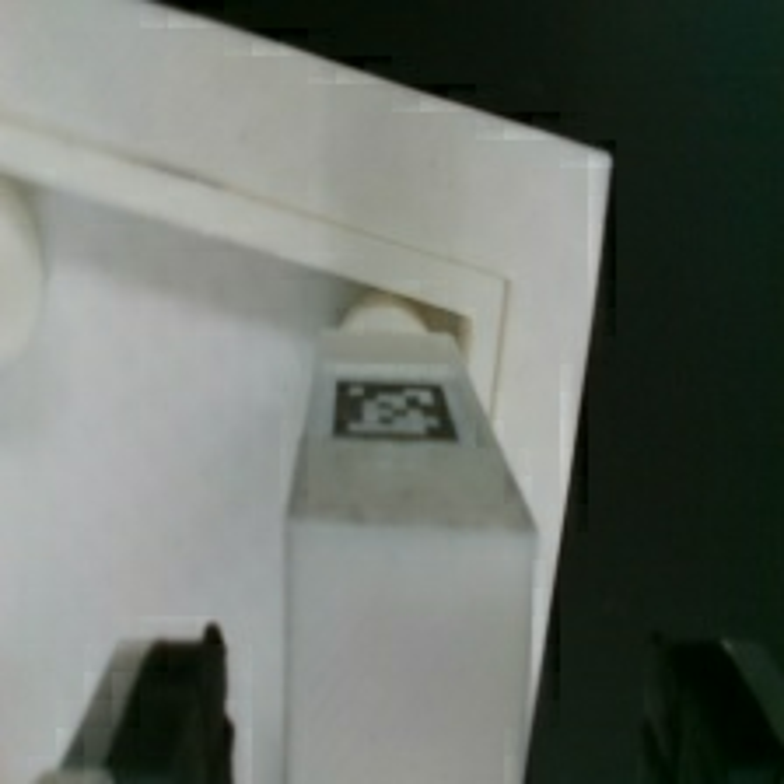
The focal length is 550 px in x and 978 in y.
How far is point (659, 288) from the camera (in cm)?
16.0
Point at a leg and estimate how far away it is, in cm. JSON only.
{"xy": [404, 526], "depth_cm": 6.7}
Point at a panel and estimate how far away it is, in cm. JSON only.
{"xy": [141, 456], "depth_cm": 16.3}
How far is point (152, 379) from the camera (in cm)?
16.0
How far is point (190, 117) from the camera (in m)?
0.127
